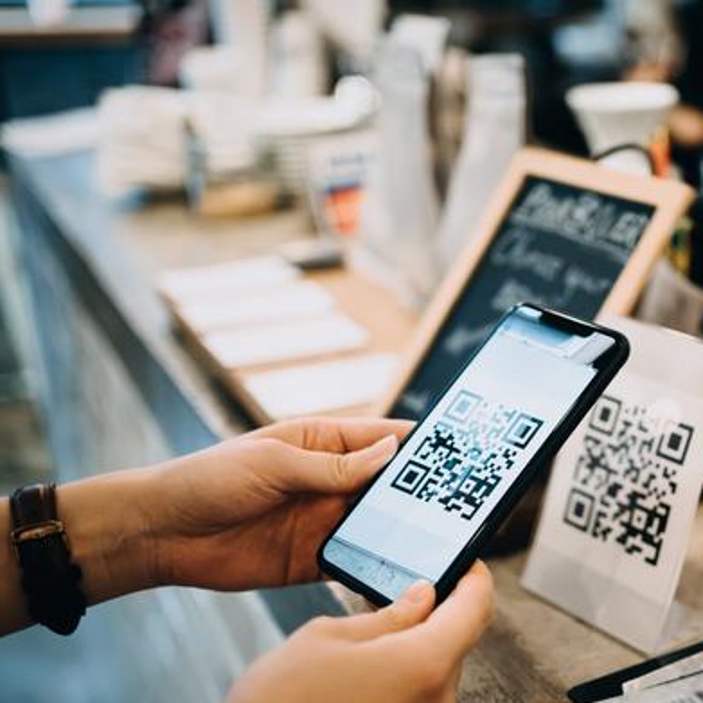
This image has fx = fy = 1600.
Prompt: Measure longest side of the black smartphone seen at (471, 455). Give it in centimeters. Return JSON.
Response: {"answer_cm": 16.1}

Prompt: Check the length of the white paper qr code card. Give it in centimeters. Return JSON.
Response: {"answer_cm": 14.4}

